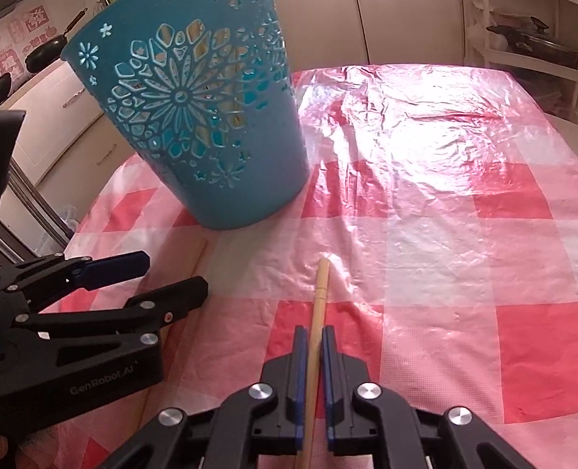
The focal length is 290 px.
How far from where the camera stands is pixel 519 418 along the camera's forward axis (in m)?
0.07

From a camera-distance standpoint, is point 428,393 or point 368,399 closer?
point 368,399

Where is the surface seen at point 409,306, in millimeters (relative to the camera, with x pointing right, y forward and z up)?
(56, 123, -33)

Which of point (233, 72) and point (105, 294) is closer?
point (233, 72)

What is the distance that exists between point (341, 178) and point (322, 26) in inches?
39.43

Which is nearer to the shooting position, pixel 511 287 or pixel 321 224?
pixel 511 287

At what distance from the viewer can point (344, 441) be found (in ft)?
0.20

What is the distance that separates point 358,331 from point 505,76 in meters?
0.36

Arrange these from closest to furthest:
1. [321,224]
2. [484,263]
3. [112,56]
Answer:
1. [112,56]
2. [484,263]
3. [321,224]

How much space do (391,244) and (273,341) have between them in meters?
0.08

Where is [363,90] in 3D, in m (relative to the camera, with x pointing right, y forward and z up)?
(0.076, 0.279, 0.158)

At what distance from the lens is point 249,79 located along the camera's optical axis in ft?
0.42

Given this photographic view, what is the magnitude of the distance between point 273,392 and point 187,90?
0.13 metres

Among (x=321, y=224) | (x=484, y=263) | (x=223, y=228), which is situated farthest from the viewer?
(x=223, y=228)

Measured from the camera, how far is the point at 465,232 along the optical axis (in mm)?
138

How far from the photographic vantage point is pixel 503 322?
100 mm

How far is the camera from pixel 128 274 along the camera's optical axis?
17.5cm

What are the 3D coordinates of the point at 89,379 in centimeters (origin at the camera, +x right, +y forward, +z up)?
(-6.7, 6.9, -4.4)

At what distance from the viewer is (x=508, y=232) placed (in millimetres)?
128

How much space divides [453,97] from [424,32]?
844 mm

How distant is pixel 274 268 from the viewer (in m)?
0.16

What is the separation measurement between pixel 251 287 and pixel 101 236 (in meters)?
0.20

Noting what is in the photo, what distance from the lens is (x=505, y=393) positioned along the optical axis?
80 millimetres
